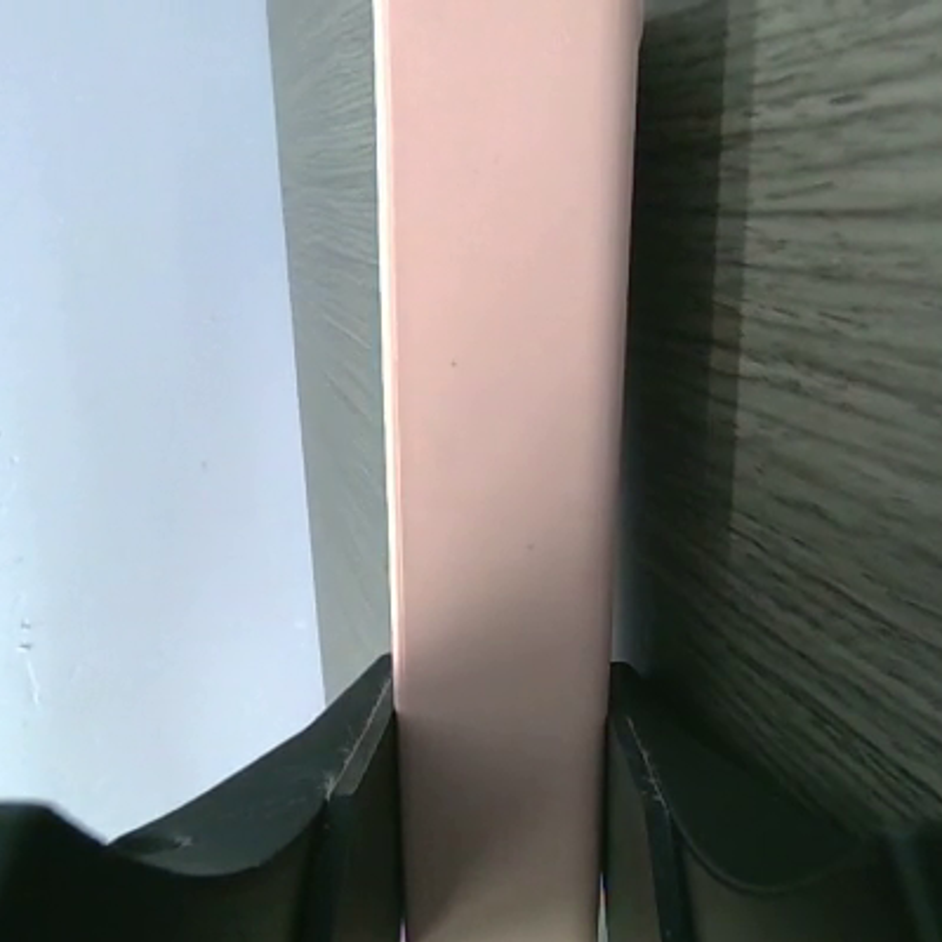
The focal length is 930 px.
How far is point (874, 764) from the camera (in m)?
0.10
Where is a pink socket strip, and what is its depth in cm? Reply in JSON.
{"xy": [505, 100], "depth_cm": 9.4}
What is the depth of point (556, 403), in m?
0.10
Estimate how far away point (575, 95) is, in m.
0.09
